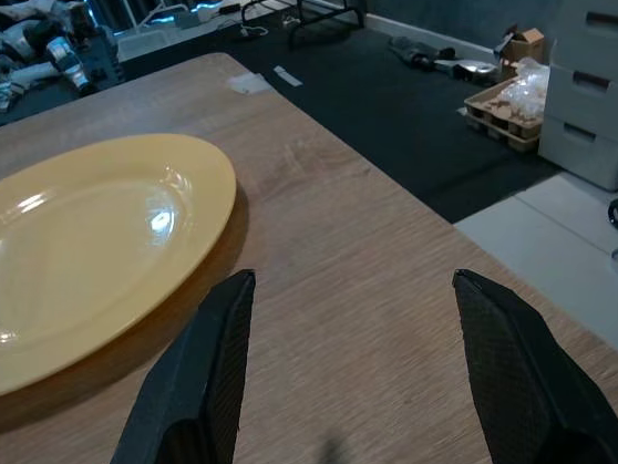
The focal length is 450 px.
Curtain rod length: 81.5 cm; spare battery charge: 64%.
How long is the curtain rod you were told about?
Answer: The curtain rod is 81.5 cm long.
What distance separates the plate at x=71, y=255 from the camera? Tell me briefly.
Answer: Estimated at 9.3 inches.
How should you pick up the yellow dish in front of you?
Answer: Grip its rim gently, keep it level
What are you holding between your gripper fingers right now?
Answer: Nothing
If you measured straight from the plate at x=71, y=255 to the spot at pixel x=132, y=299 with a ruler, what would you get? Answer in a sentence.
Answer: The distance is about 2.9 inches.
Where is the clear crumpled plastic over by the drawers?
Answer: It is on the brown cardboard tray on the floor, next to the drawers.
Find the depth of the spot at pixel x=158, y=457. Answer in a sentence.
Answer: The spot at pixel x=158, y=457 sits about 2.4 inches away.
